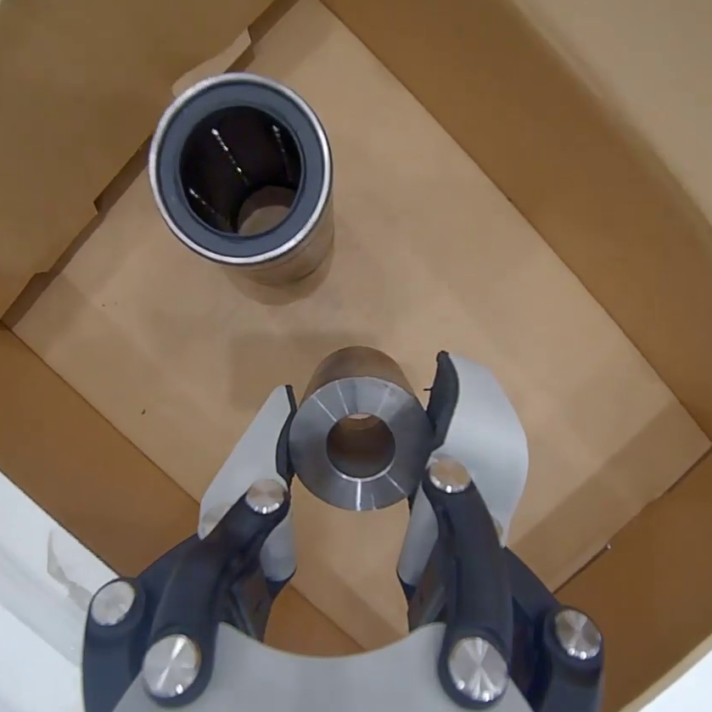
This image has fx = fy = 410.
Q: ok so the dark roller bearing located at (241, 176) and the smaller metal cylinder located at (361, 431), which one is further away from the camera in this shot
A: the dark roller bearing
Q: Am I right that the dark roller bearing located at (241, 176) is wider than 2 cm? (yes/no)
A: yes
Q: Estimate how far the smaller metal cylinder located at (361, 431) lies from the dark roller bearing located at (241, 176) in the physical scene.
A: approximately 11 cm
